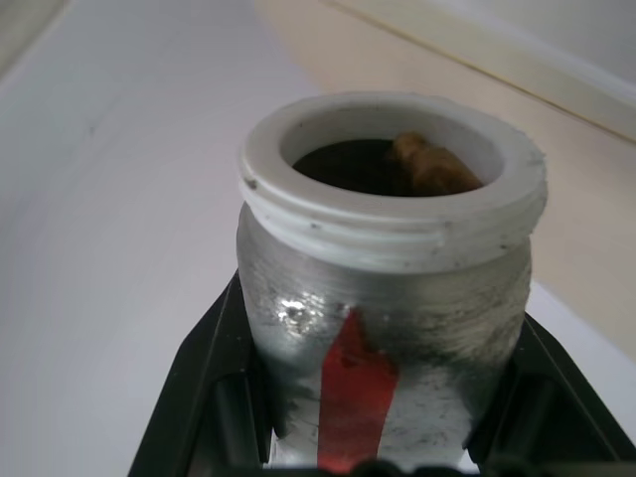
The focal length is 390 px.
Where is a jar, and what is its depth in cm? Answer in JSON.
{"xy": [418, 280], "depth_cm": 5.2}
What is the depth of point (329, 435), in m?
0.063
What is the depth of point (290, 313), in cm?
5.6
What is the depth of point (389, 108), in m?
0.065
